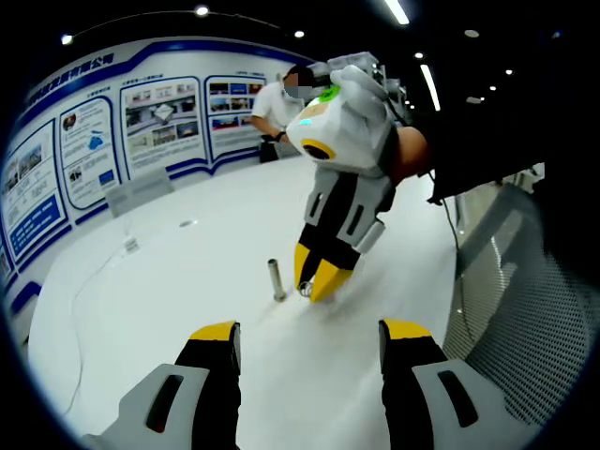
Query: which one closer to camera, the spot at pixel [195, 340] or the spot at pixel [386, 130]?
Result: the spot at pixel [195, 340]
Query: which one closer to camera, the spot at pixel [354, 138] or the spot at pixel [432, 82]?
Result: the spot at pixel [354, 138]
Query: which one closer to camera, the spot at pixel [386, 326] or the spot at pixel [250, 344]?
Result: the spot at pixel [386, 326]
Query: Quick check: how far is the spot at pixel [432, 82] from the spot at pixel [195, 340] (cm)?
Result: approximately 435cm
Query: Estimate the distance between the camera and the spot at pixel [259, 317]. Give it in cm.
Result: approximately 22cm
